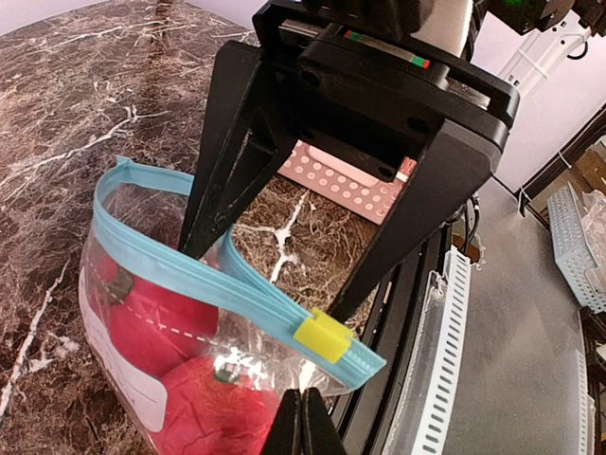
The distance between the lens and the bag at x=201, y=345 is 10 cm.
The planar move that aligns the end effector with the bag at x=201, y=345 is 3 cm to the left and 1 cm up.
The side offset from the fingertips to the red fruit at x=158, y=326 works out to 5 cm to the left.
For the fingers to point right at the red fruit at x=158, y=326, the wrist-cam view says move up.
